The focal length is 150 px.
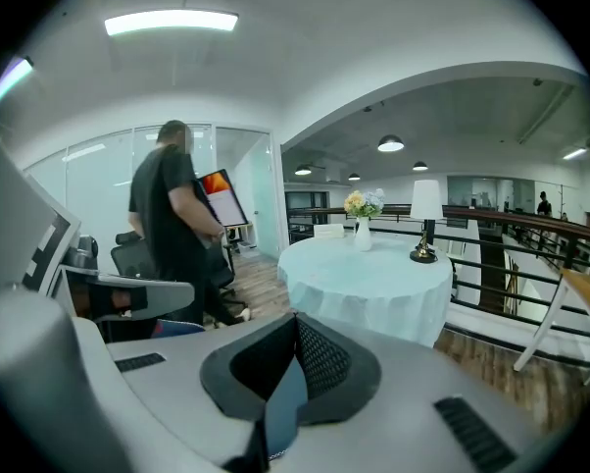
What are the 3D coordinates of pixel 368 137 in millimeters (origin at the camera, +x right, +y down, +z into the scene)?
(2320, -3162, 3945)

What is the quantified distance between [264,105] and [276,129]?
0.47m

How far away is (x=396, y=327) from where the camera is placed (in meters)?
0.40

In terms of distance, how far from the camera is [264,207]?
273.9 cm

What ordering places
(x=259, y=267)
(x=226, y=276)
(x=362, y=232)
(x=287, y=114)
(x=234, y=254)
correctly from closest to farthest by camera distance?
(x=362, y=232), (x=226, y=276), (x=287, y=114), (x=259, y=267), (x=234, y=254)

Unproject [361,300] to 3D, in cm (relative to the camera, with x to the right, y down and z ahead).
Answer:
(21.0, 20.4, 42.5)

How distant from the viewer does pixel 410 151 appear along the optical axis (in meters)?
3.89

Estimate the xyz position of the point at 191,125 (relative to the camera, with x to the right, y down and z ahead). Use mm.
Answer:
(-1395, -1500, 1487)

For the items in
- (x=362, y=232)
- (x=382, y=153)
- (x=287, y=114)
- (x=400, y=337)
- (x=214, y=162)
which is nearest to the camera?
(x=400, y=337)

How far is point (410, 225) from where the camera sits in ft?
14.67

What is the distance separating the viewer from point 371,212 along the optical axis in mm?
731

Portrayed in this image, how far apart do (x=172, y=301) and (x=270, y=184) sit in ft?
8.27

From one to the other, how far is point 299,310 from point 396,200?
603.9cm

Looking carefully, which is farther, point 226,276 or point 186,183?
point 226,276

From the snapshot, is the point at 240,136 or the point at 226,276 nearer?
the point at 226,276

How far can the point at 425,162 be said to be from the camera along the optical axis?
3670mm

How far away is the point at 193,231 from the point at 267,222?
216.1cm

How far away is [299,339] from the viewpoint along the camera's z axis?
9.7 centimetres

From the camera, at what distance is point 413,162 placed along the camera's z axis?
156.62 inches

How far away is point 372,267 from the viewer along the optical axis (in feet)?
1.97

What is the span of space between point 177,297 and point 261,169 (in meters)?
2.81

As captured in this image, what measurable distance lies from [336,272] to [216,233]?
579 millimetres

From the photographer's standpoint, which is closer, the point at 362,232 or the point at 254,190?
the point at 362,232
